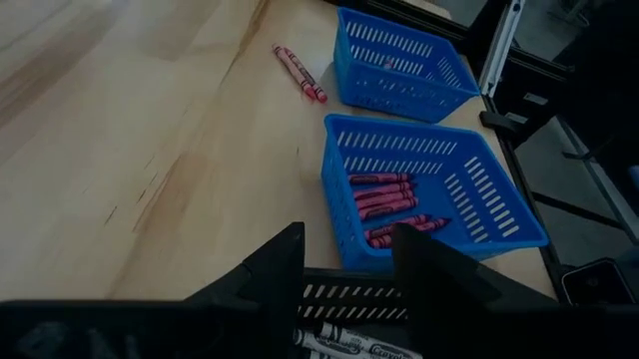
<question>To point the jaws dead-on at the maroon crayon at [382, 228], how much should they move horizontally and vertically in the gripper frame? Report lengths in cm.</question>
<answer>right by 4, down by 7</answer>
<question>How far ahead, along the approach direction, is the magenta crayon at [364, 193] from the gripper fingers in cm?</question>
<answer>16</answer>
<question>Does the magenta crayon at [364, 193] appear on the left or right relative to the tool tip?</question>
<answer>right</answer>
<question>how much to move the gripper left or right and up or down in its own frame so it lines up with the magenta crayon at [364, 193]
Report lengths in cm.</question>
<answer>right by 3, down by 5</answer>
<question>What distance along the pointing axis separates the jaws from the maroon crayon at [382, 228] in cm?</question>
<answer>13</answer>
